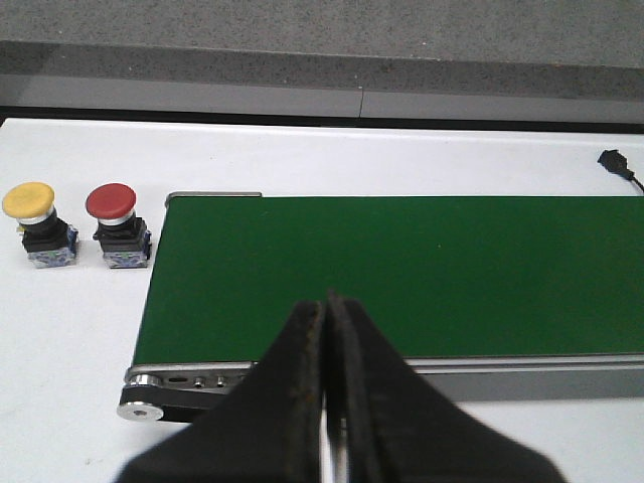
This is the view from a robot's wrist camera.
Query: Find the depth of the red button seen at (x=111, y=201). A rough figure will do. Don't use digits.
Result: sixteen inches
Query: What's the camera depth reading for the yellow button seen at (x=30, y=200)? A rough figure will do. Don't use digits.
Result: sixteen inches
